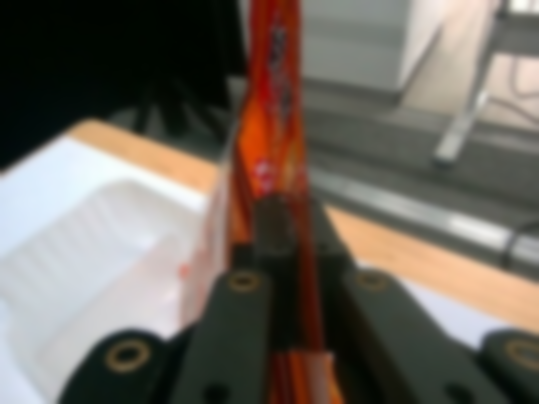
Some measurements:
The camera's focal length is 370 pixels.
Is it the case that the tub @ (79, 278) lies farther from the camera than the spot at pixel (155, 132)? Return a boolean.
False

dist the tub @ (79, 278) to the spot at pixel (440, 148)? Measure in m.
1.27

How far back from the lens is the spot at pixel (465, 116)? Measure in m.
1.40

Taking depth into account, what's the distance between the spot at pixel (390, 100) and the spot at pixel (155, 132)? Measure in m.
1.02

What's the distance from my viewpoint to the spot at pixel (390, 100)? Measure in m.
1.53

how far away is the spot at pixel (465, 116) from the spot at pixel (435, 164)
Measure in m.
0.25

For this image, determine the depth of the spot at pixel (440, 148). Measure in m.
1.30

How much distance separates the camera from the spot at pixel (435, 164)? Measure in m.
1.32

